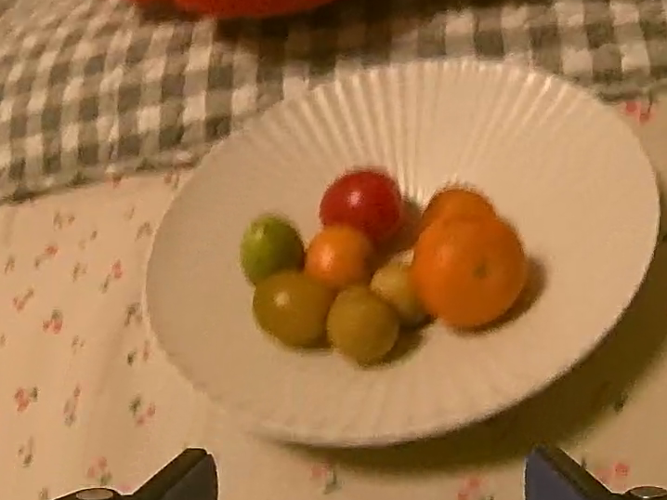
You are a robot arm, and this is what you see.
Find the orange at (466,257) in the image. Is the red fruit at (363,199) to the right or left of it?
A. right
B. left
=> B.
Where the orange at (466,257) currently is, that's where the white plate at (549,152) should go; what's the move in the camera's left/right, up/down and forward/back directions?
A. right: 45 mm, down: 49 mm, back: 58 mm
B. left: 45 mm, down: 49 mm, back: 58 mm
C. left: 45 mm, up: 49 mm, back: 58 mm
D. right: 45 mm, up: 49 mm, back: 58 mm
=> B.
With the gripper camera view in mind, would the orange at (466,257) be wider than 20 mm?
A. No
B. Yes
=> B.
